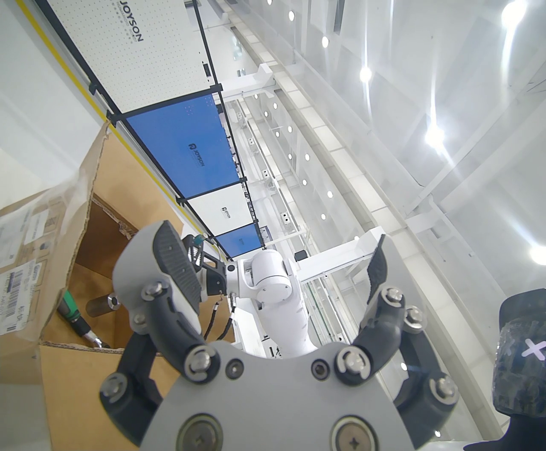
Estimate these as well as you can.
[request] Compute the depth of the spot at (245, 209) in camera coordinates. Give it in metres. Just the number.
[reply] 4.24
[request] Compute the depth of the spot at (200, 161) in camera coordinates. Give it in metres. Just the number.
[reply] 2.89
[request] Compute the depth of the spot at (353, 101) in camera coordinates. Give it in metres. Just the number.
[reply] 6.07
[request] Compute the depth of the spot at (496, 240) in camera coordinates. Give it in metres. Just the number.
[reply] 3.82
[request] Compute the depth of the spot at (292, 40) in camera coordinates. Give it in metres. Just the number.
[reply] 7.32
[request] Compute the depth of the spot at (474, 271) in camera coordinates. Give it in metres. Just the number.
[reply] 4.40
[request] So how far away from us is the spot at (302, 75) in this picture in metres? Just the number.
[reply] 7.56
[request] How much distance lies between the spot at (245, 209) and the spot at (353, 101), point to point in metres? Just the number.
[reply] 4.89
